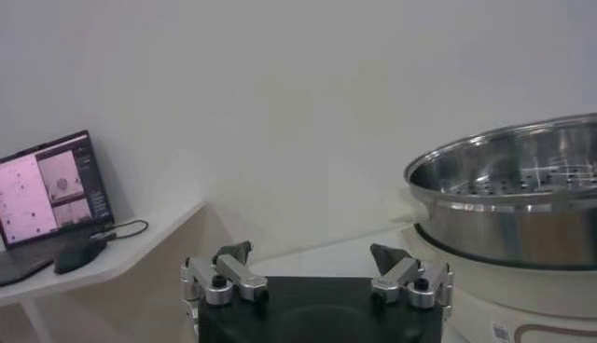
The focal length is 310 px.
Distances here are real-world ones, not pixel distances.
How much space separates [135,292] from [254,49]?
0.763 meters

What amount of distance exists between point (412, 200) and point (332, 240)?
430mm

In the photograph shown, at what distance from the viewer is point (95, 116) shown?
2.636 feet

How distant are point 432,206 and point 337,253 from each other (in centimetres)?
42.1

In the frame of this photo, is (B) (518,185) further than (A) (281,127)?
No

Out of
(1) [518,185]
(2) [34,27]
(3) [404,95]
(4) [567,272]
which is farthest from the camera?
(2) [34,27]

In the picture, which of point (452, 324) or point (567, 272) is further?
point (452, 324)

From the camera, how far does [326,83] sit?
2.326ft

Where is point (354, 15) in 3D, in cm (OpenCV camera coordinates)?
(12.0, -34.3, 66.6)

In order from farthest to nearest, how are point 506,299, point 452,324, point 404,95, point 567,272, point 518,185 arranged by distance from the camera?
point 404,95 > point 518,185 > point 452,324 > point 506,299 > point 567,272

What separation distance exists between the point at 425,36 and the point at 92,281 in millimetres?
776

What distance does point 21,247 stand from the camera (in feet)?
2.794

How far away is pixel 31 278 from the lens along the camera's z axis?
559 mm

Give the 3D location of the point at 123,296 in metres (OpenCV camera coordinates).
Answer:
(-0.526, 0.369, 0.905)

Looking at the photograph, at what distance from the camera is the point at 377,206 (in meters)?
0.757

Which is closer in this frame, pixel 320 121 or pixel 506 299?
pixel 506 299

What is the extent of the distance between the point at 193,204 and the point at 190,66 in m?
0.340

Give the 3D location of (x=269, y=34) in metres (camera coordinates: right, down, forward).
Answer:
(-0.071, -0.318, 0.702)

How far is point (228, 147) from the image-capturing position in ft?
2.542

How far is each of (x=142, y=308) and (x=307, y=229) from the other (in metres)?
0.564

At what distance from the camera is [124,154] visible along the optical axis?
0.813m

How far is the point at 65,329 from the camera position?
955 millimetres

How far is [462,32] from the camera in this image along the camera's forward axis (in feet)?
2.104
